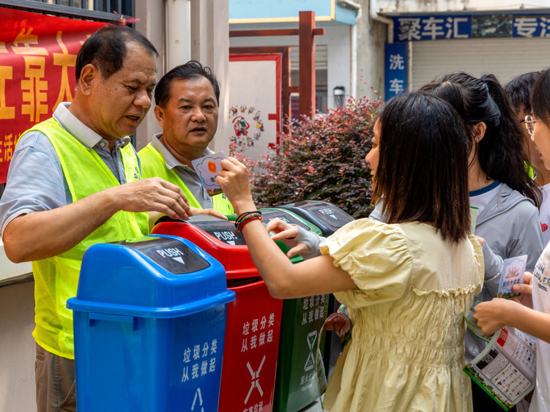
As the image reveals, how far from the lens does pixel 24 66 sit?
135 inches

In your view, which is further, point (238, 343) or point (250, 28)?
point (250, 28)

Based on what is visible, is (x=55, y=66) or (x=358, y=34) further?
(x=358, y=34)

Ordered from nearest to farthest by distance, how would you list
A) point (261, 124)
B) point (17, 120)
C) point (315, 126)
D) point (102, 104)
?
point (102, 104) < point (17, 120) < point (315, 126) < point (261, 124)

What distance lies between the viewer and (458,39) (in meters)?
14.7

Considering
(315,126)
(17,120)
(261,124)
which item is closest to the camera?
(17,120)

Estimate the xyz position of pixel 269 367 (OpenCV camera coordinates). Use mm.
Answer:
(-18, 556, 2397)

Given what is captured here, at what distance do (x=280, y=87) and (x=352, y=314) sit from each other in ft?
23.4

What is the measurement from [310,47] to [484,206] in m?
6.68

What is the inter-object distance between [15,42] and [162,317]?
87.8 inches

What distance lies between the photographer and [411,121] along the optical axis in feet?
6.31

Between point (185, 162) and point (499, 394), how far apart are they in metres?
1.73

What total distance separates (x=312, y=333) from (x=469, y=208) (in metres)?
0.84

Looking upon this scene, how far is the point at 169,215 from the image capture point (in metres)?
2.09

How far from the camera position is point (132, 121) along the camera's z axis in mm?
2366

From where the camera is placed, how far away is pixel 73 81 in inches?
149

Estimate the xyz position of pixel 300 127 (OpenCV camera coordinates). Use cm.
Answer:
(22, -67, 601)

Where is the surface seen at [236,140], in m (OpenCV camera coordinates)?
(-0.51, -0.86, 9.12)

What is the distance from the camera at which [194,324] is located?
1883mm

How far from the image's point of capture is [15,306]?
368cm

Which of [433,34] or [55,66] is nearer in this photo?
[55,66]

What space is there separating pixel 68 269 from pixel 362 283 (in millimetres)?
930

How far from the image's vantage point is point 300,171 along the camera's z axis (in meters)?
5.55
